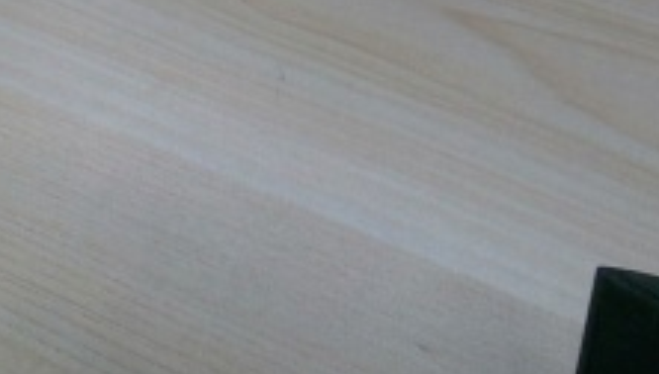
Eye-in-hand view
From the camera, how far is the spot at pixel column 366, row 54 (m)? It's about 0.165m away.
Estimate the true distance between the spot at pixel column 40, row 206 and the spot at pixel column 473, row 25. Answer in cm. That's roughly 11.4cm.
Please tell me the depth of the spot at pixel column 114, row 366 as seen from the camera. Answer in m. 0.116m.
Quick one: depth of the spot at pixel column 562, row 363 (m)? Estimated at 0.129m.
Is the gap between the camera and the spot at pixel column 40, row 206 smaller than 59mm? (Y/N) N
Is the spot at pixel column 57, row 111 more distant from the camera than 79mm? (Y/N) Y
